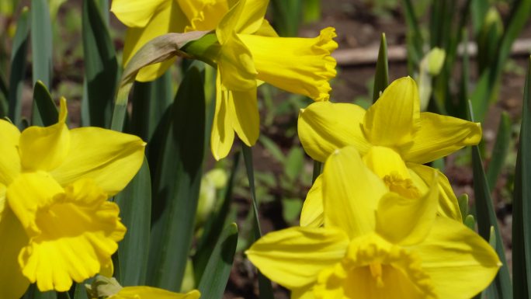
the sunlit petal seen at (297,254) width (real): 0.9 inches
sensor-to-flower center seen at (401,186) distance: 18.8 inches
the sunlit petal seen at (297,254) major axis length: 1.5 inches
the flower center seen at (401,186) / the green leaf seen at (177,185) distance: 6.9 inches
